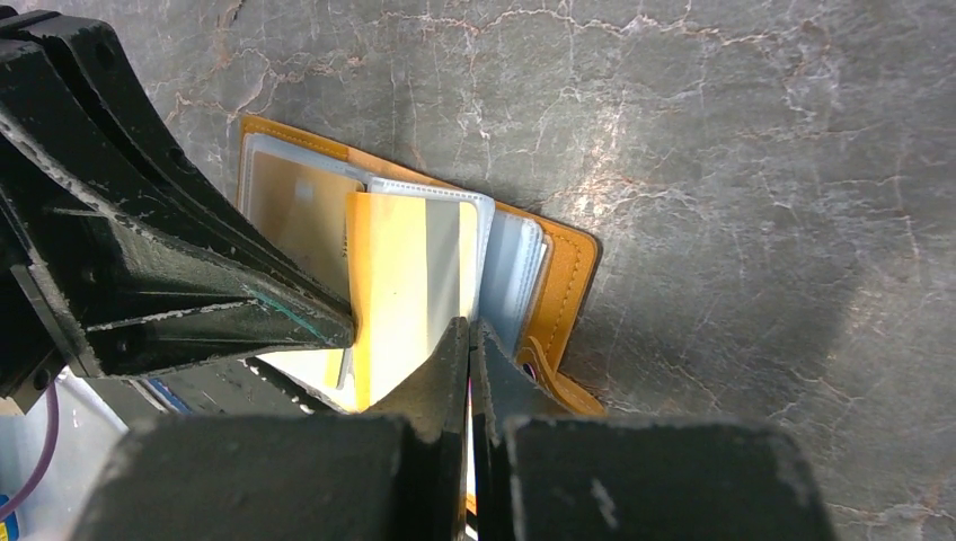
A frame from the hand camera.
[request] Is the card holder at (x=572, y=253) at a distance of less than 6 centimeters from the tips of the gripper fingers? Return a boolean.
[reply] True
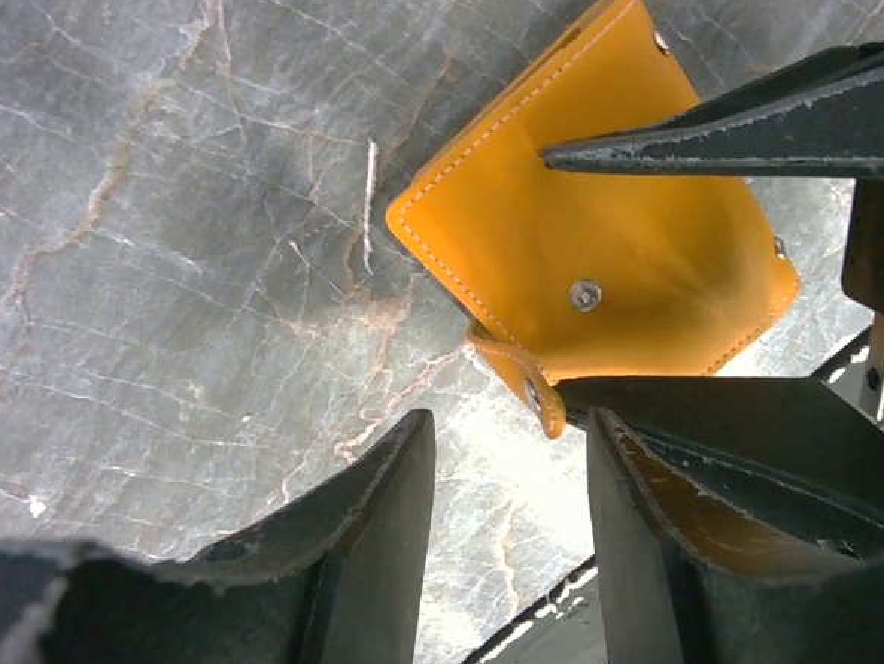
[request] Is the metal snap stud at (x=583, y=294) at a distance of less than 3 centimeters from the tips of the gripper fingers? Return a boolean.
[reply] False
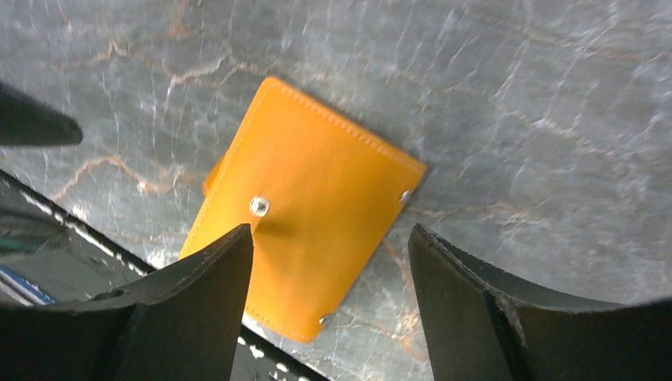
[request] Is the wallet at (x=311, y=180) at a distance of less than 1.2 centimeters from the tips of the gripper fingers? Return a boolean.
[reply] False
